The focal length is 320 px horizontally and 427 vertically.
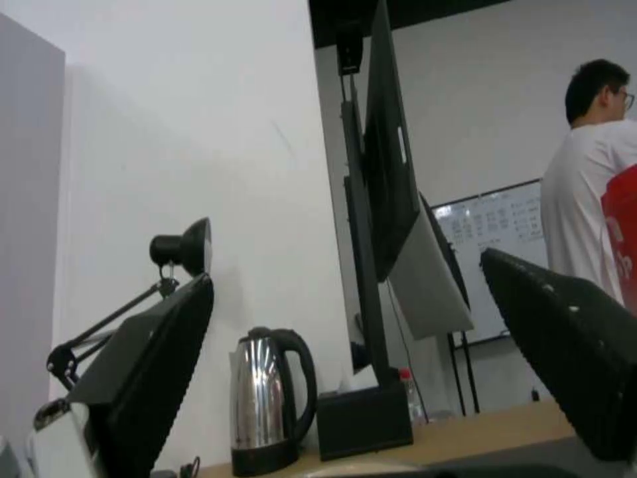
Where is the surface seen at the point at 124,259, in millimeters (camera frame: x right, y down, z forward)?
(-559, 32, 911)

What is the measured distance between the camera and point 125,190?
0.94 m

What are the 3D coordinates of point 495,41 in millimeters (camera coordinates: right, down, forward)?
(1681, -1460, 3066)

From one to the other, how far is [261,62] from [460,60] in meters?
2.73

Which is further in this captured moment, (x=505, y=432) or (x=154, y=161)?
(x=154, y=161)

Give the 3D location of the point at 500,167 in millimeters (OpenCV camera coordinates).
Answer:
(1602, -512, 2858)

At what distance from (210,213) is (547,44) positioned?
3.51 m

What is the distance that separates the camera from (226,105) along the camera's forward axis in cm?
96.1

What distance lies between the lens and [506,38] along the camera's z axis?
10.053ft

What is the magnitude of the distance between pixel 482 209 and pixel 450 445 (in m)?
2.49

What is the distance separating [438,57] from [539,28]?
3.235ft

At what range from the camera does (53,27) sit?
102.4cm

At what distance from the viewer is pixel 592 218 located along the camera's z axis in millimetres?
1151

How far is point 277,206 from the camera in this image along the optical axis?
91.4 cm

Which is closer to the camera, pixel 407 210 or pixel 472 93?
pixel 407 210

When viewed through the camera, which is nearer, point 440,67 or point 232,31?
point 232,31

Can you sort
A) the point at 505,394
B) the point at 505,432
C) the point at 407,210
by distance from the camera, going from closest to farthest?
1. the point at 505,432
2. the point at 407,210
3. the point at 505,394

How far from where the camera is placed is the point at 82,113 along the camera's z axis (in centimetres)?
97.3

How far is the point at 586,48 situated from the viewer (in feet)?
9.82

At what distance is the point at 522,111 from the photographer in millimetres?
2932

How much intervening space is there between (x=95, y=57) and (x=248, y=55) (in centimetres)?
49.0

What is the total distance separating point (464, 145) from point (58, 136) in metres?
2.90

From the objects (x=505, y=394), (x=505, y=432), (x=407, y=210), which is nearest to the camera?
(x=505, y=432)
